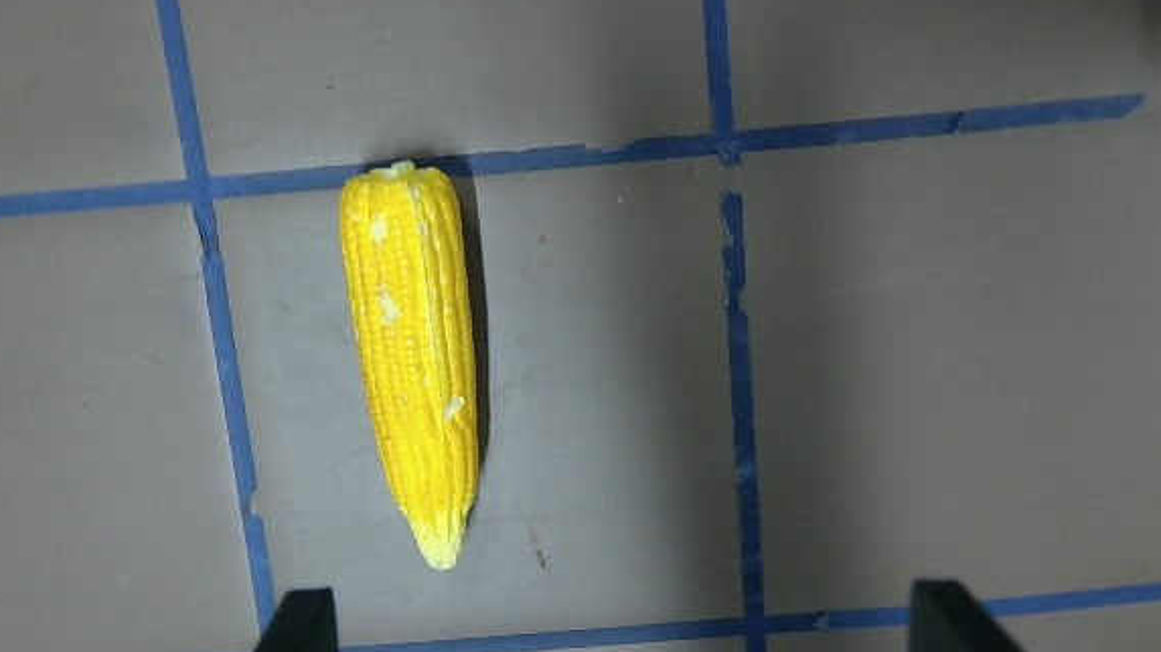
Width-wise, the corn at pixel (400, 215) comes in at 45 mm.
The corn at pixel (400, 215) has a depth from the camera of 367 mm.
